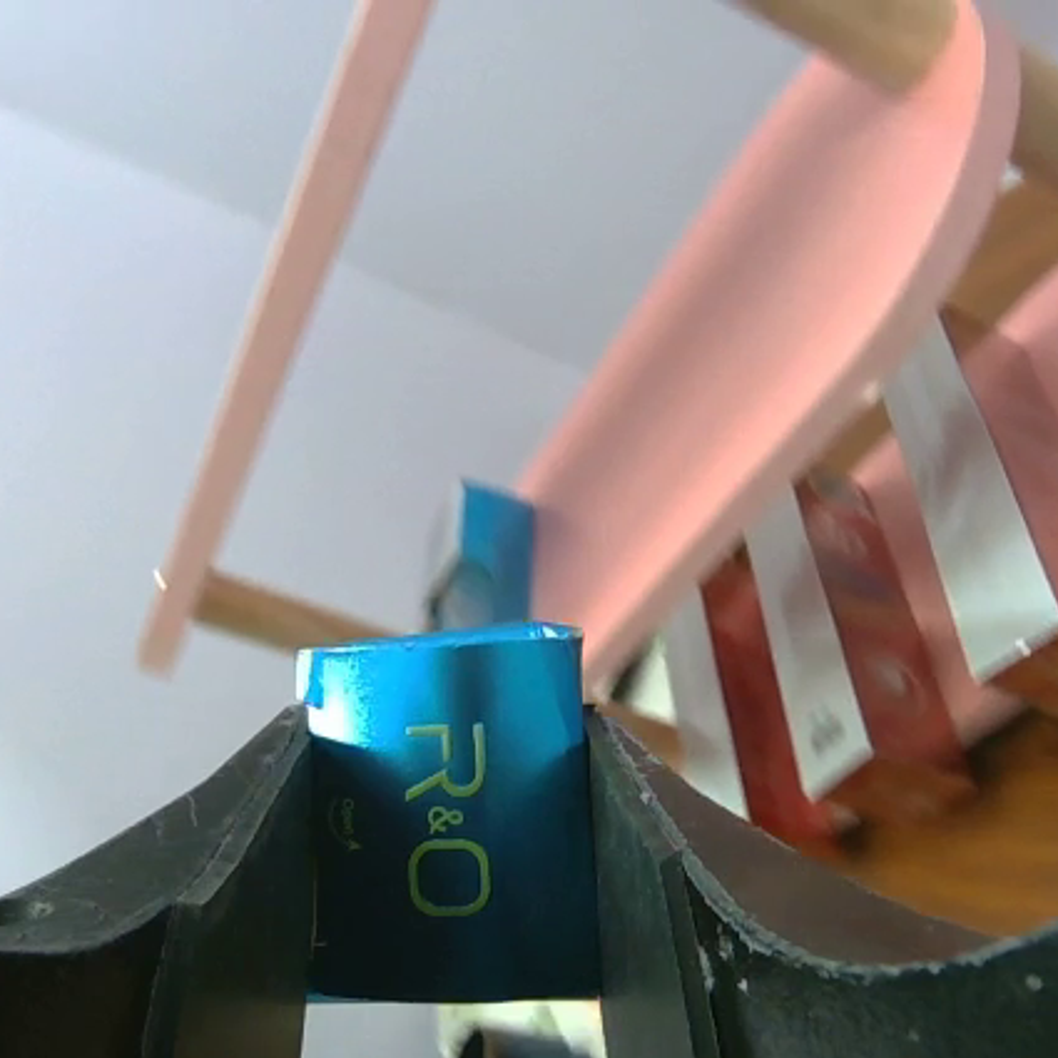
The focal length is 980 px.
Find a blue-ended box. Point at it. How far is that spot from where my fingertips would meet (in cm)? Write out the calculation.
Where the fingertips would meet: at (453, 730), depth ≈ 14.9 cm
Blue-ended box: at (451, 832), depth ≈ 12.6 cm
Ahead = object depth - fingertip depth = 12.6 - 14.9 = -2.3 cm
Right of the fingertips ≈ 0.0 cm
Down from the fingertips ≈ 1.0 cm
Distance = √(ahead² + right² + down²) = √((-2.3)² + 0.0² + 1.0²) = 2.5 cm
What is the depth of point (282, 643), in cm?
51.7
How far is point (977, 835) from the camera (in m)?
0.43
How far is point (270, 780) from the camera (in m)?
0.11
